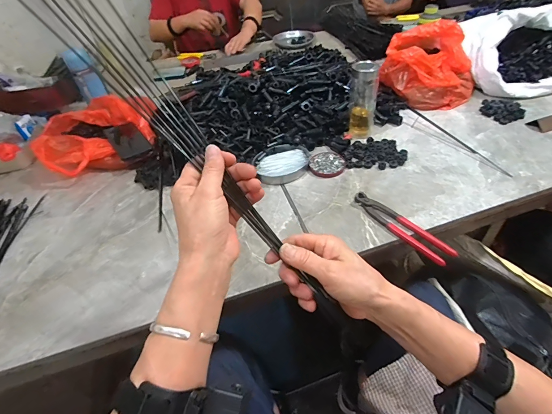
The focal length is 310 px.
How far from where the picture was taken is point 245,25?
1.258m

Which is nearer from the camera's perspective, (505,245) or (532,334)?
(532,334)

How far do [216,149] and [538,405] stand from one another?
400mm

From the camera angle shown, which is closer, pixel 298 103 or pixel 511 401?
pixel 511 401

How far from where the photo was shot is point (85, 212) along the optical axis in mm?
682

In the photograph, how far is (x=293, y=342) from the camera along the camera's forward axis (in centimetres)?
102.4

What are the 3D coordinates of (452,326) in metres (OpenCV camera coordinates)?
(0.185, 0.124, 0.326)

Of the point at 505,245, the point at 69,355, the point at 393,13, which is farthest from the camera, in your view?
the point at 393,13

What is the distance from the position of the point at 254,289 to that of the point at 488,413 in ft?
1.067

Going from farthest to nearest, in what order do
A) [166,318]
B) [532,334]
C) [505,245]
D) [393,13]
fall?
[393,13], [505,245], [532,334], [166,318]

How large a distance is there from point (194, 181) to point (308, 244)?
141mm

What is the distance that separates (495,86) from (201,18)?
3.704 feet

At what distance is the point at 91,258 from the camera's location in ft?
1.933

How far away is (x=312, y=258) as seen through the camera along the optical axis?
0.334m

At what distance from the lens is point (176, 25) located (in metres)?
1.322

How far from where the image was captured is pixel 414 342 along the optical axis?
329mm

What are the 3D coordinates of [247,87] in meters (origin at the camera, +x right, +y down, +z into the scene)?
(-0.079, -0.337, 0.872)

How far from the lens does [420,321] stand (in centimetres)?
32.0

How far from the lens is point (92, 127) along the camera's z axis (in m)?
0.863

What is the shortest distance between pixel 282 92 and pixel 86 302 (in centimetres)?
65.7

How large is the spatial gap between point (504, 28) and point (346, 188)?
692mm

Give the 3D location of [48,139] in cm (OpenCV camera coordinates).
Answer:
(-49.7, -15.0, 70.7)

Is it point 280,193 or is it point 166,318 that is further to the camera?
point 280,193
